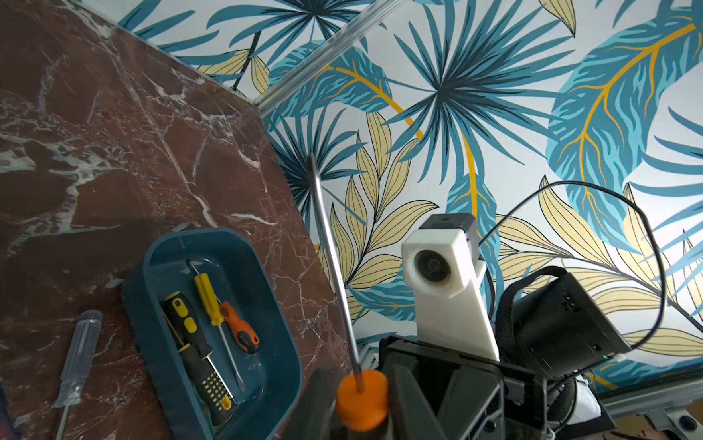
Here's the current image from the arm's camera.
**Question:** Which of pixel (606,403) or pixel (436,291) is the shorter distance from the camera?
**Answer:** Pixel (436,291).

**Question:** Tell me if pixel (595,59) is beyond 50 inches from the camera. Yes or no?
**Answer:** No.

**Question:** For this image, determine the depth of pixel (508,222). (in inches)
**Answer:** Approx. 24.6 inches.

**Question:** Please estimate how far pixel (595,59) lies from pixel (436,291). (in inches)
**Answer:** Approx. 28.4 inches.

